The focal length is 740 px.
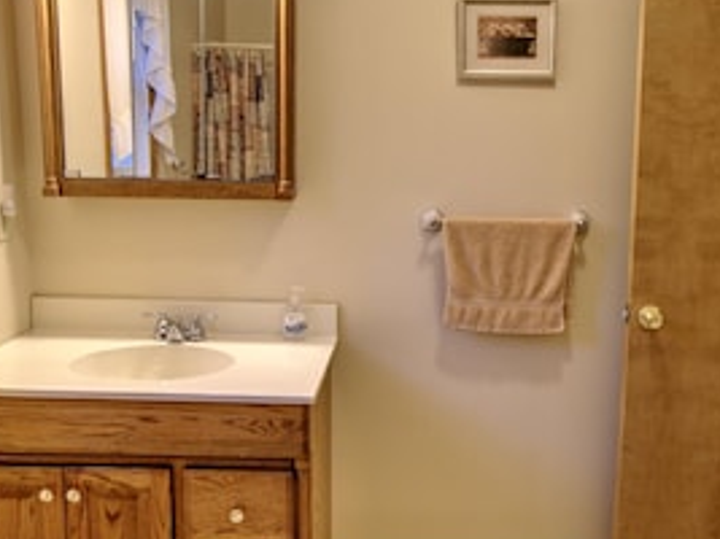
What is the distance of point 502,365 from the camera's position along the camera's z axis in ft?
7.83

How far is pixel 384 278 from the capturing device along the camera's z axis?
93.6 inches

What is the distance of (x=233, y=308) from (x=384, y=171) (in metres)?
0.64

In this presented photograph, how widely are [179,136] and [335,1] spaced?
0.62 m

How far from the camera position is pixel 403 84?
7.49 ft

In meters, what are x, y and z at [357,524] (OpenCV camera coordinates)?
(0.00, 0.86, 2.52)

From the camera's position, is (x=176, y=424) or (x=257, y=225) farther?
(x=257, y=225)

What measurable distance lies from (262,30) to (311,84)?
21cm

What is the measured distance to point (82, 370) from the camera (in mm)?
2219

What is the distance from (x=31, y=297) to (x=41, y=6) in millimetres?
880

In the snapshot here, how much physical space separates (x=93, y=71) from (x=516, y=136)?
50.5 inches

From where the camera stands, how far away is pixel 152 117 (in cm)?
228

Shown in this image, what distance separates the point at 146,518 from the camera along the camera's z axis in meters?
2.00

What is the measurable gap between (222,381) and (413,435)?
29.3 inches

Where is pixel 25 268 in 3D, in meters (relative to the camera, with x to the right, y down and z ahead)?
(-1.02, -0.01, 2.43)

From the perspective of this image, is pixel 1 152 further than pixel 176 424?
Yes

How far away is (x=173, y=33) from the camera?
2.24m

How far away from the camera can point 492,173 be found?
230 centimetres

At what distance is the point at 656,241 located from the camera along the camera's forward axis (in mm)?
2118

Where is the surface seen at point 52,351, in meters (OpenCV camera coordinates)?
(-0.88, 0.24, 2.27)
